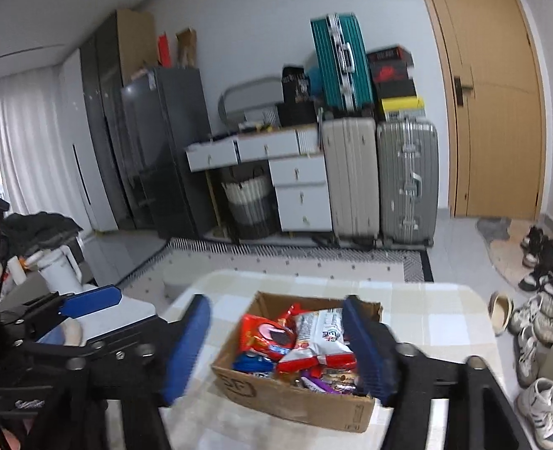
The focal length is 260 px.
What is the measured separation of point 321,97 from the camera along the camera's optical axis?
1511 millimetres

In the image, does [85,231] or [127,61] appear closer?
[127,61]

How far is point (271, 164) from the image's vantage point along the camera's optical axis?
1651 millimetres

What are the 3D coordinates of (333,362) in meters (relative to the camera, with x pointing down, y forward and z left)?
(0.158, 0.261, -0.067)

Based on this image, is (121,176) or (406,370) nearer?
(406,370)

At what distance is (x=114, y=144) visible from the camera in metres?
2.21

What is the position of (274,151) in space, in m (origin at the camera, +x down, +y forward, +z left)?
(-0.475, 1.600, 0.013)

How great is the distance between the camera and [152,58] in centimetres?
198.5

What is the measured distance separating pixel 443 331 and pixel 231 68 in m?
2.32

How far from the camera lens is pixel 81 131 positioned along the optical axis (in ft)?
7.72

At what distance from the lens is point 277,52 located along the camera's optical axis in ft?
5.71

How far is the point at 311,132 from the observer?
1464 mm

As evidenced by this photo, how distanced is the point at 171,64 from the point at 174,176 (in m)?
1.18

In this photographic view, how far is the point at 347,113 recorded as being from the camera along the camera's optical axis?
1431mm

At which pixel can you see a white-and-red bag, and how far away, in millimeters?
(322, 339), 278 millimeters

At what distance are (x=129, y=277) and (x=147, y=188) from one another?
2.898ft

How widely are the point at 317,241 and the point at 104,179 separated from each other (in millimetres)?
2537

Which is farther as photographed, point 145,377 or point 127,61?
point 127,61
